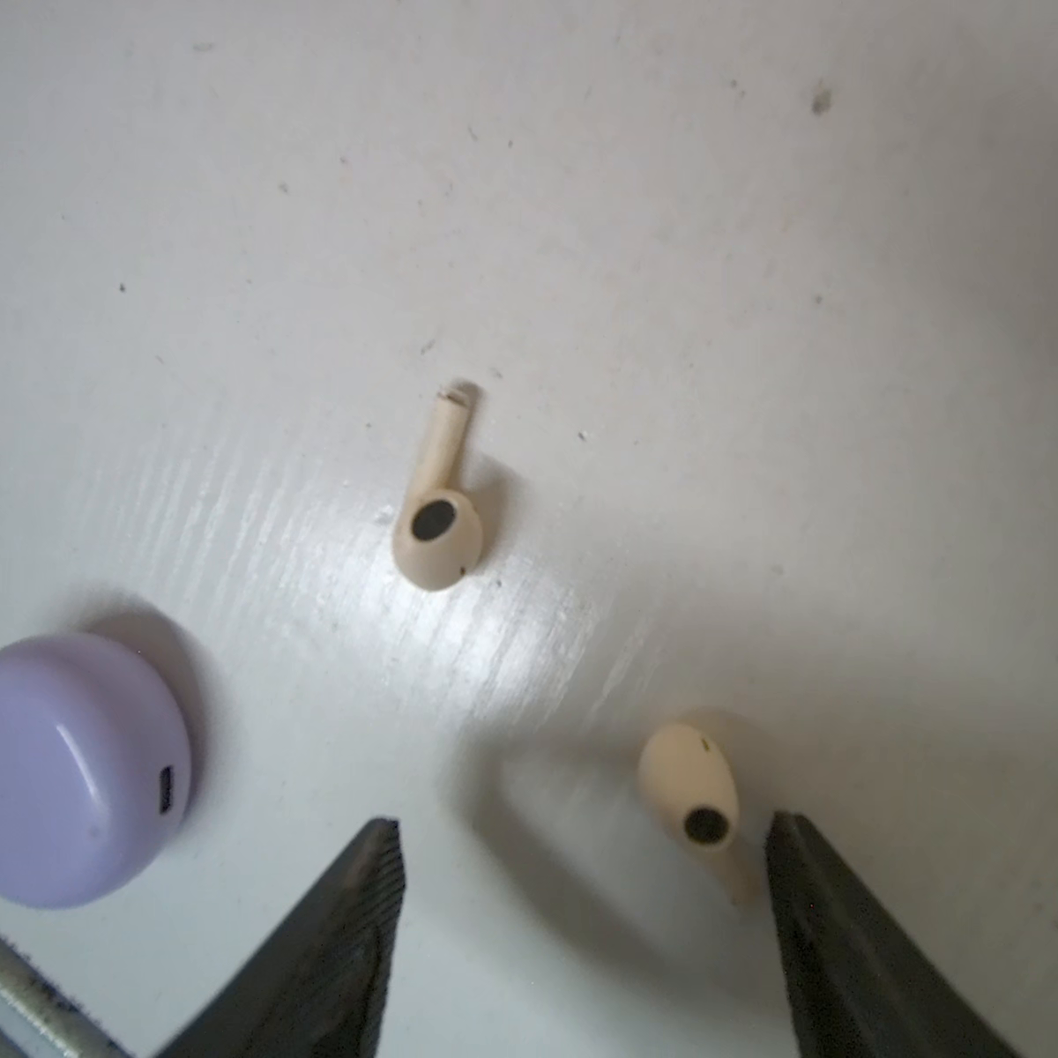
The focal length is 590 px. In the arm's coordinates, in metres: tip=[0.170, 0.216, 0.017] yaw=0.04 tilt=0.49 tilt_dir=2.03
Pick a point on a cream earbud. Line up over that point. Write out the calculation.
Cream earbud: pixel (689, 787)
Where the gripper would land: (594, 813)
Offset right in the image ≈ 0.017 m
Offset up in the image ≈ 0.010 m
Image right, in the arm's axes = (cos(yaw), sin(yaw)) = (cos(0.04), sin(0.04)) = (0.999, 0.040)
Image up, in the arm's axes = (-sin(yaw), cos(yaw)) = (-0.040, 0.999)
Move = offset right × image right + offset up × image up = 0.017 × (0.999, 0.040) + 0.010 × (-0.040, 0.999) = (0.017, 0.011) m
Target = tip + move = (0.170, 0.216) + (0.017, 0.011) = (0.187, 0.227) m
Length of the move = √(0.017² + 0.011²) = 0.02025 m
Lined up before moving (within 0.02 m)? 0.02025 ≥ 0.02, so no
